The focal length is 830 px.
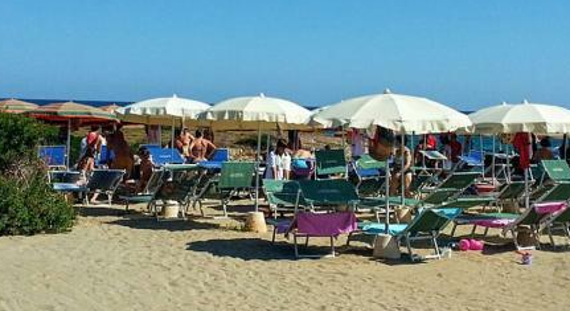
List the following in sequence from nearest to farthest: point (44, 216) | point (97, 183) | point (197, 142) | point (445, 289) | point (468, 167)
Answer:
point (445, 289), point (44, 216), point (97, 183), point (197, 142), point (468, 167)

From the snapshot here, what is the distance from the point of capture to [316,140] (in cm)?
3997

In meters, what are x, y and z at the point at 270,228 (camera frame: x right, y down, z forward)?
(-0.19, 0.93, 10.65)

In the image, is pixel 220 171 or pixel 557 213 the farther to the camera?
pixel 220 171

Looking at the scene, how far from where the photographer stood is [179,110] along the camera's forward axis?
43.2ft

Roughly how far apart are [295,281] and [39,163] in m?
4.04

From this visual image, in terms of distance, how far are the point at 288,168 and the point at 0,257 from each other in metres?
6.69

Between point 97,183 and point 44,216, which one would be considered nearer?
point 44,216

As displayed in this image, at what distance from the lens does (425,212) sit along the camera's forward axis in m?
8.31

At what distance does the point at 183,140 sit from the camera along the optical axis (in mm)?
15660

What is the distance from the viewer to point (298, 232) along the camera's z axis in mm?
8700

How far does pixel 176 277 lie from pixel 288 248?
6.61 feet

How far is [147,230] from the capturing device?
10003mm

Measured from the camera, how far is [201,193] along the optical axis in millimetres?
11115

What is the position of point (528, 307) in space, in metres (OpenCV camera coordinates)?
(1.98, 1.24, 6.82)

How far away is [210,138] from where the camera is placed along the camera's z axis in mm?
18552

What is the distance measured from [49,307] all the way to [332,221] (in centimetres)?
336

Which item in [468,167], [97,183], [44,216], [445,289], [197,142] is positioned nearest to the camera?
[445,289]

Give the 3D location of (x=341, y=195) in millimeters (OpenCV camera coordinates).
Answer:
(599, 416, 8740)

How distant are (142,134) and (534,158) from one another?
89.6ft

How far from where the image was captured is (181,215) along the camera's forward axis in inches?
451

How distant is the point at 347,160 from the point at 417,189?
222 centimetres

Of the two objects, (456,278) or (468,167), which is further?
(468,167)
